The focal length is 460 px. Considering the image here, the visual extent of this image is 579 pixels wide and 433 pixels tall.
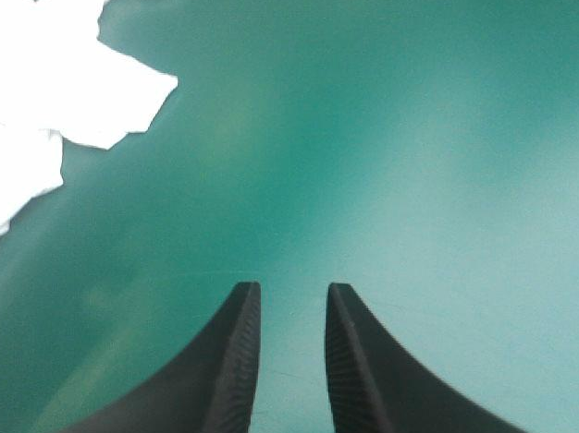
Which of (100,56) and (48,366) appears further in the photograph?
(100,56)

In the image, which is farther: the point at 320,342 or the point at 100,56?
the point at 100,56

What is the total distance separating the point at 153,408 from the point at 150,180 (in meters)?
0.341

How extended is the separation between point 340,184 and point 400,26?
18.6cm

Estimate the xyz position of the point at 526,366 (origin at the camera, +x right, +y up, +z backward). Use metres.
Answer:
(0.162, -0.102, -0.320)

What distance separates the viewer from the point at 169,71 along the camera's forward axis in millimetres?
435

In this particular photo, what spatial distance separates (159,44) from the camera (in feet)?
1.473

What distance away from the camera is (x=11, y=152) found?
0.393m

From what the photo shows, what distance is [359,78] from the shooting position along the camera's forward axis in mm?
422

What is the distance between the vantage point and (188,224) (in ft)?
1.215

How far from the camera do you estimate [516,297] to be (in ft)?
1.112

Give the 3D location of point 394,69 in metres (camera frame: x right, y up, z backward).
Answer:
(0.098, 0.138, -0.424)

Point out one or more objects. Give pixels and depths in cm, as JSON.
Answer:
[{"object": "T-shirt", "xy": [66, 87], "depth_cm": 42.4}]

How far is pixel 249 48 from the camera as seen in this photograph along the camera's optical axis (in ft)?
1.453

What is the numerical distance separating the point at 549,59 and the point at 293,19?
0.245 metres

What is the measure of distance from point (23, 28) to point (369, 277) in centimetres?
41.3

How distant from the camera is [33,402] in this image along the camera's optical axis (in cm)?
32.0
